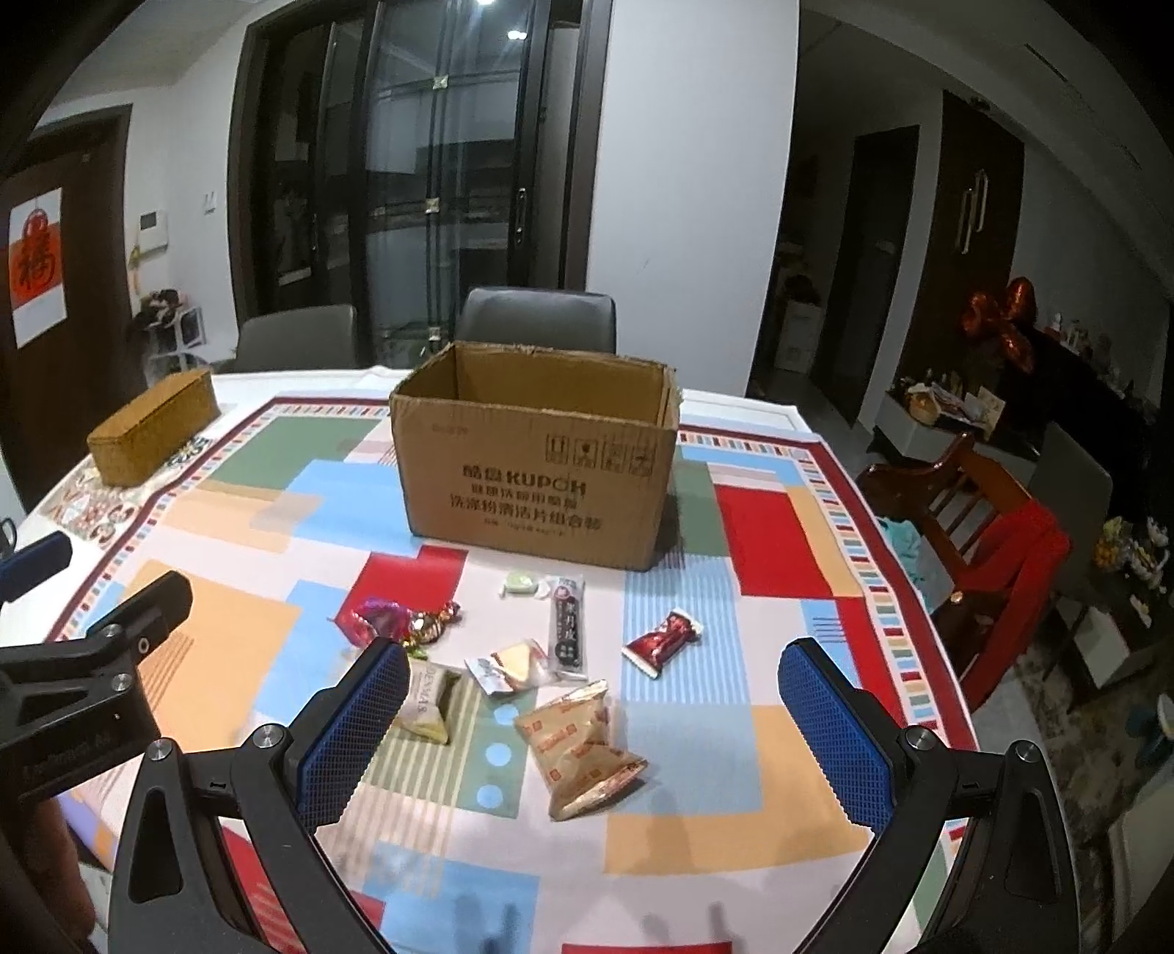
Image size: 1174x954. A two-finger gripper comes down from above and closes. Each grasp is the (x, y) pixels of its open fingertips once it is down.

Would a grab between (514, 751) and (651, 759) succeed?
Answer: Yes

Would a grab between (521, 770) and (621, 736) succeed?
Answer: Yes

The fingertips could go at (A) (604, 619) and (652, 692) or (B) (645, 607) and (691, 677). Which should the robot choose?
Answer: B

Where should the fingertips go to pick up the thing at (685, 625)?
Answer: [[642, 628], [685, 660]]

